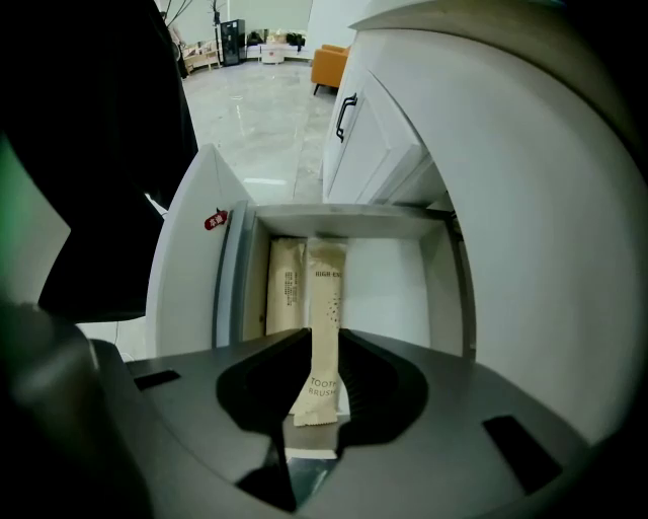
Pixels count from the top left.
Please determine whether the surface at column 264, row 128 is closer to the camera than the surface at column 275, row 171.
(1) Yes
(2) No
2
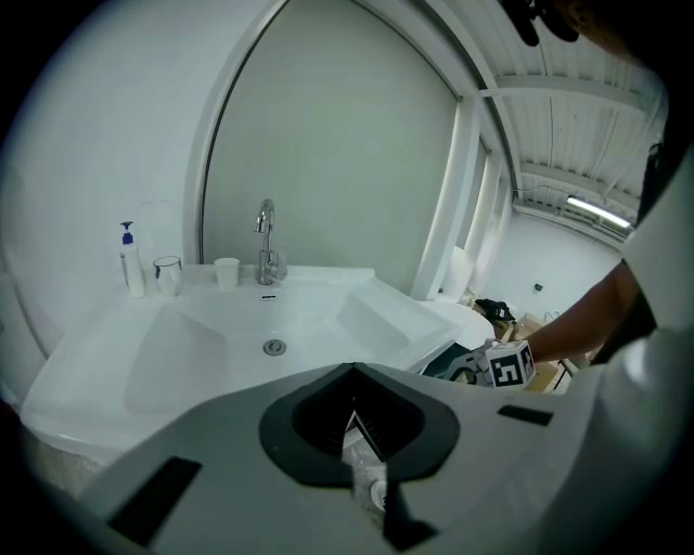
Please determine whether the surface at column 471, row 244 is closer to the camera than the surface at column 385, row 219.
(1) No
(2) Yes
1
